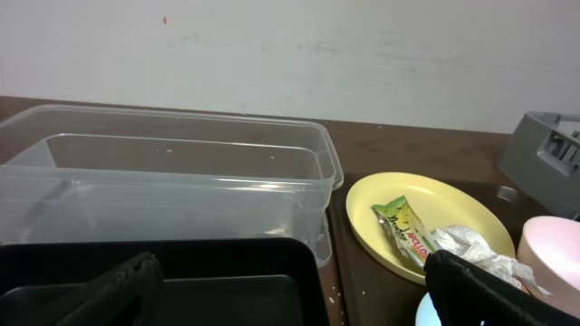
Between the pink bowl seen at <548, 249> and the snack wrapper seen at <401, 223>, the closer to the fingers is the snack wrapper.
The black tray seen at <240, 282> is located 8 inches from the end effector's fingertips.
